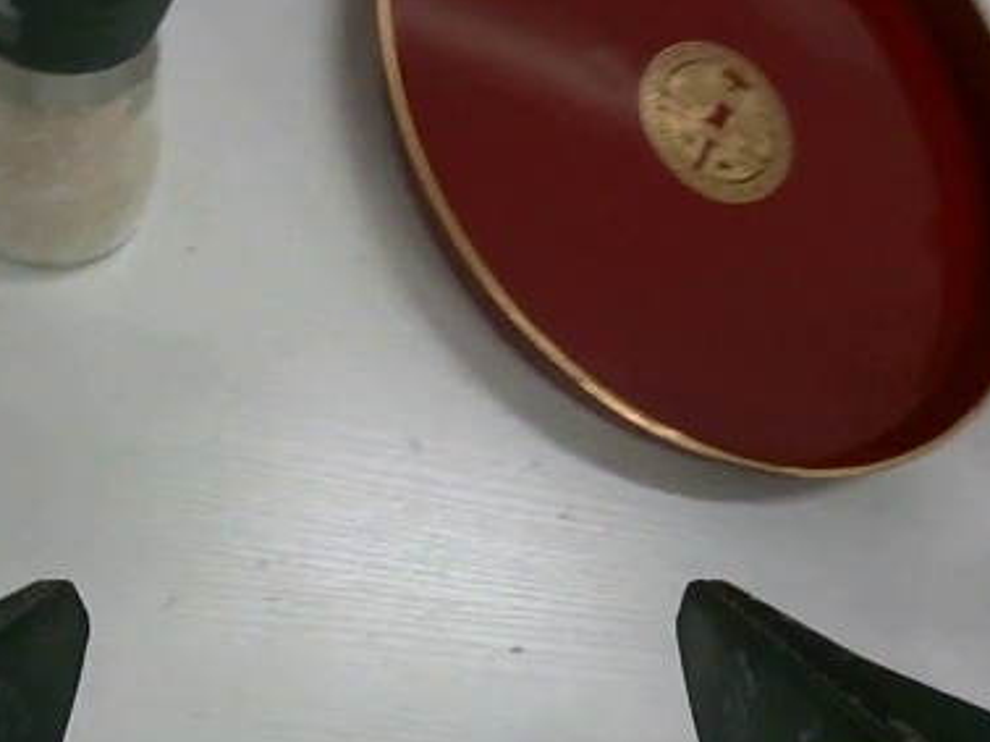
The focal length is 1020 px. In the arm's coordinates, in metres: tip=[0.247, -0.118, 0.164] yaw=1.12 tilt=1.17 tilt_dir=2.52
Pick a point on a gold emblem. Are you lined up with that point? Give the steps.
Gold emblem: pixel (718, 124)
Where the gripper would land if lowered vertically: (187, 683)
Error right in the image ≈ 0.198 m
Error up in the image ≈ 0.222 m
Image right, in the arm's axes = (cos(yaw), sin(yaw)) = (cos(1.12), sin(1.12)) = (0.436, 0.900)
Image up, in the arm's axes = (-sin(yaw), cos(yaw)) = (-0.900, 0.436)
Move = error right × image right + error up × image up = 0.198 × (0.436, 0.900) + 0.222 × (-0.900, 0.436) = (-0.113, 0.275) m
Goal = tip + move = (0.247, -0.118) + (-0.113, 0.275) = (0.134, 0.157) m
Length of the move = √((-0.113)² + 0.275²) = 0.297 m
Lined up (within 0.02 m)? 0.297 ≥ 0.02, so no
